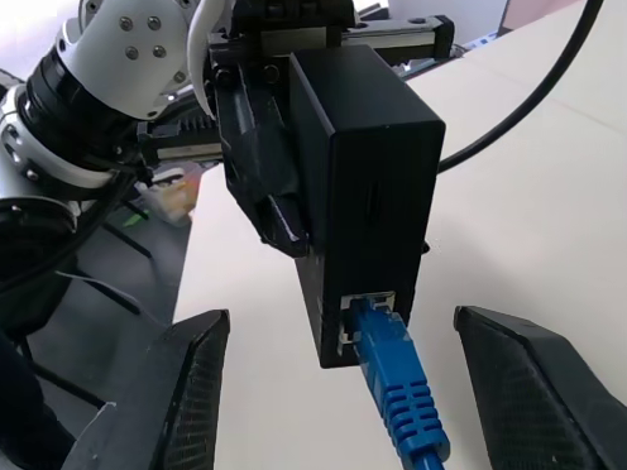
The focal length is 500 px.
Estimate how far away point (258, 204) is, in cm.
12.0
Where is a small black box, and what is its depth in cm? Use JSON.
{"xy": [368, 137], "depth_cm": 9.0}
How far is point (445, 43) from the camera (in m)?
0.159
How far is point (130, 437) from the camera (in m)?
0.061
